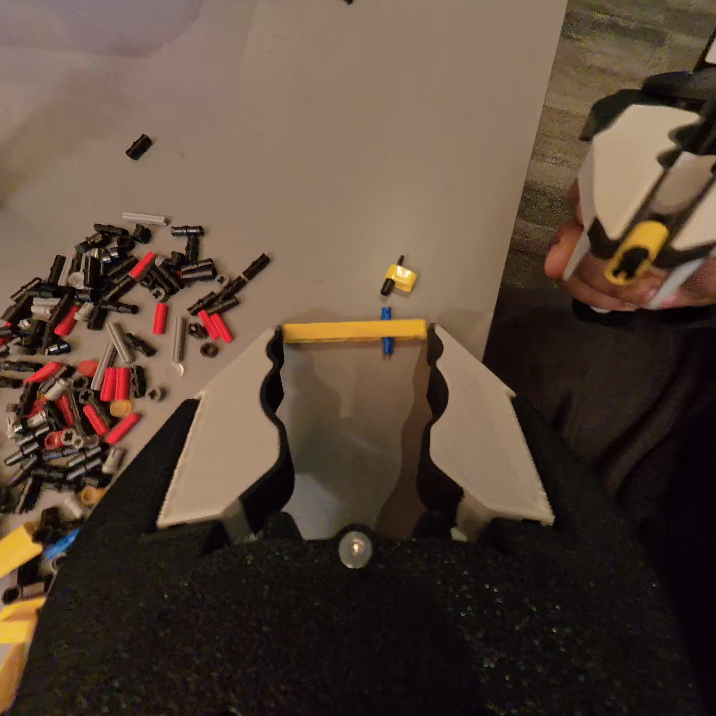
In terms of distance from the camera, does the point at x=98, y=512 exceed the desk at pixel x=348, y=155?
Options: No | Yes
No
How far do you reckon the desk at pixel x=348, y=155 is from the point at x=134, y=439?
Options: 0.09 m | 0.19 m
0.19 m
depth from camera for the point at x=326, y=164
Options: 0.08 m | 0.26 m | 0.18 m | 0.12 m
0.18 m
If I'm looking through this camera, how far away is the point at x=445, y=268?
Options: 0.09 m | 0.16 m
0.16 m
